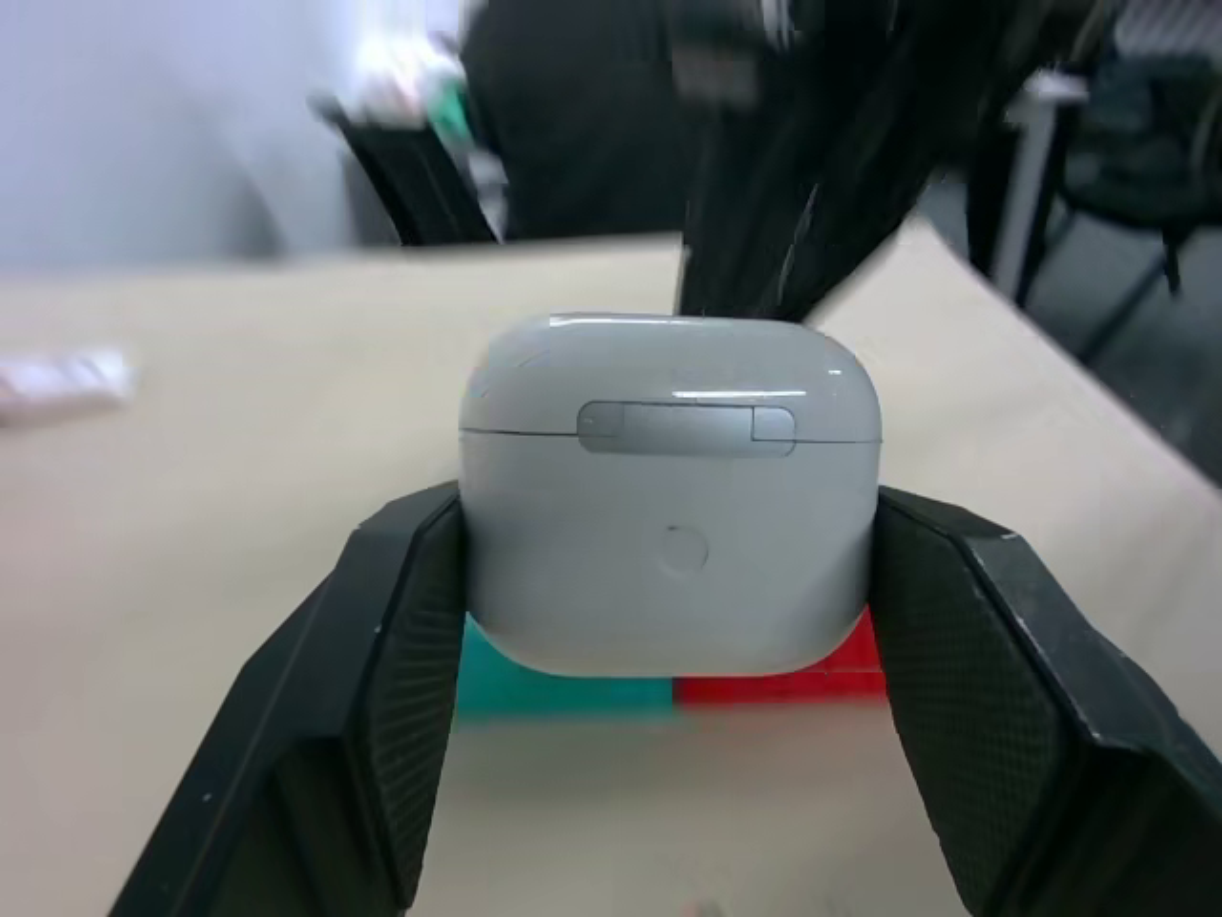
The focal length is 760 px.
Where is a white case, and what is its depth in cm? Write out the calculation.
Location: (669, 493)
Edge pixels: (461, 496), (877, 496)
Size in pixels = 877 - 461 = 416 px
Real size: about 5.1 cm
Distance = focal length * real size / size in pixels = 760 * 5.1 / 416 = 9.3 cm
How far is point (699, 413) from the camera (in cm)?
8.9
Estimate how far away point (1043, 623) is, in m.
0.065
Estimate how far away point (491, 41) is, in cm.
84.8
